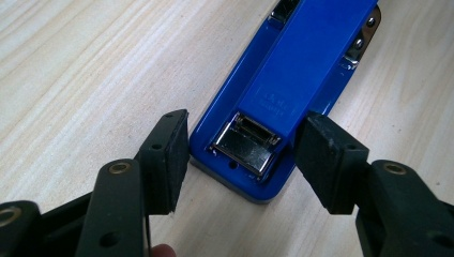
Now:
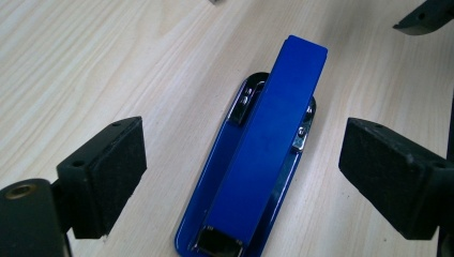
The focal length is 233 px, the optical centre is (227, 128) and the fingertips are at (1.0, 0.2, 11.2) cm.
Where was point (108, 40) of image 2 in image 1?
out of view
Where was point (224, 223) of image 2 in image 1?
[262, 106]
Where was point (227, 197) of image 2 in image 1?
[269, 77]
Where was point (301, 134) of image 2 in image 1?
[358, 46]
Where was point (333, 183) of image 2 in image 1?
[383, 113]
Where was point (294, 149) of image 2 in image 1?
[346, 61]
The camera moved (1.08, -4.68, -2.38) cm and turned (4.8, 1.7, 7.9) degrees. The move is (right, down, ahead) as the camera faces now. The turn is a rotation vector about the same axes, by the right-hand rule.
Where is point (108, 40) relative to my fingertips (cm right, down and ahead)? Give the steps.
Match in image 1: out of view, so can't triangulate
Depth by eye ≈ 19.2 cm
Right of the camera ≈ -9.9 cm
Down from the camera ≈ -7.4 cm
Offset = (right, down, depth) − fingertips = (-9.9, -7.4, 19.2) − (1.0, 0.2, 11.2) = (-10.9, -7.6, 8.0) cm
Between the fingers? no
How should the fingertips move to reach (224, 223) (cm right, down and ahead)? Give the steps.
Match in image 1: (262, 106)
Lens distortion: small
With the camera's turn undone = (262, 106) rotated by (-4.8, -1.7, -7.9) degrees = (253, 121)
Shift in y = 121 − 223 = -102 px
Pixels from centre = 121 − 128 = -7 px
Depth = (focal length × move down − pixels from centre × move ahead) ÷ shift = (233 × (-4.68) − (-7) × (-2.38)) ÷ (-102) = (-1090.44 − 16.66) ÷ (-102) = -1107.1 ÷ (-102) = 10.9 cm
Right of the camera = (x − centre x) × depth ÷ focal length = (224 − 227) × 10.9 ÷ 233 = -0.1 cm
Down from the camera = (y − centre y) × depth ÷ focal length = (223 − 128) × 10.9 ÷ 233 = 4.4 cm
Offset = (right, down, depth) − fingertips = (-0.1, 4.4, 10.9) − (1.0, 0.2, 11.2) = (-1.1, 4.2, -0.3) cm
Between the fingers? no
